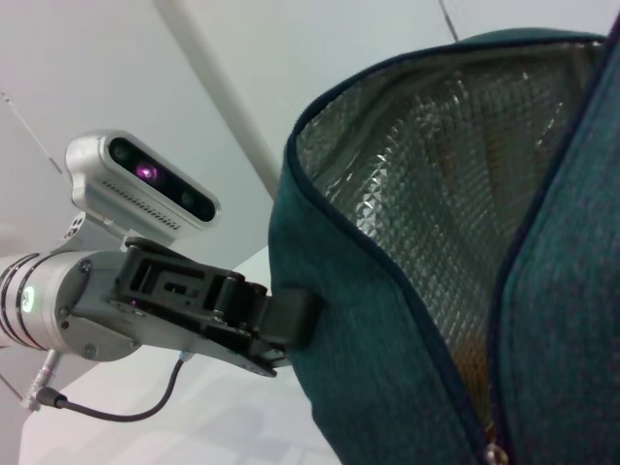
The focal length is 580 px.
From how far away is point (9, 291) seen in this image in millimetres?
264

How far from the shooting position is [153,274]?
183mm

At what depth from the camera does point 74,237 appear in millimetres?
285

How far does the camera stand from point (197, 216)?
31.7cm

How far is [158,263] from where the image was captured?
183 millimetres

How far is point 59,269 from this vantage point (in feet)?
0.79

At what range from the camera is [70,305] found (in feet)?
0.77

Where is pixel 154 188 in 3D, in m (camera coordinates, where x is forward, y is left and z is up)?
(0.294, 0.081, 0.023)

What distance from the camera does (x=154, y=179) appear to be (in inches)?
11.56

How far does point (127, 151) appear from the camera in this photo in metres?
0.28

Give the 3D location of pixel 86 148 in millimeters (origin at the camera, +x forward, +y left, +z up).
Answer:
(279, 108, 40)

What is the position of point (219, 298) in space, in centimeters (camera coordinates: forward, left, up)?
(16.9, 2.8, -1.9)
